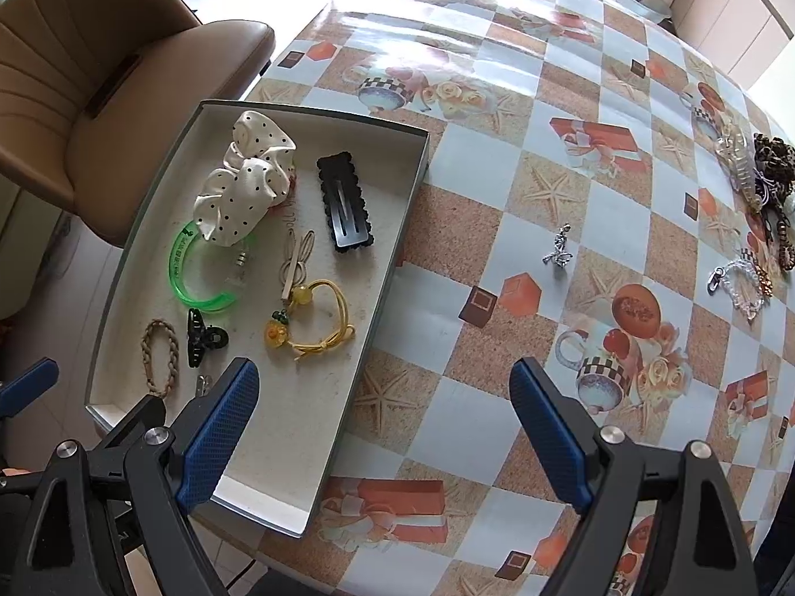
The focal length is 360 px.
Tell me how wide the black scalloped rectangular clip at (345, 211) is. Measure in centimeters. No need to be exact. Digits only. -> 3
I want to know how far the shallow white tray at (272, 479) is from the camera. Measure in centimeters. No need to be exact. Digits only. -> 21
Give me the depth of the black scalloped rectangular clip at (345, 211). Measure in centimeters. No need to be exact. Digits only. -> 25
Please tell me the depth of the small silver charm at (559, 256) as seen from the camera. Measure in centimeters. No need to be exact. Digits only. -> 24
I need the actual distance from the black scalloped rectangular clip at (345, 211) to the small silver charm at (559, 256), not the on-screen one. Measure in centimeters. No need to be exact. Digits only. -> 16
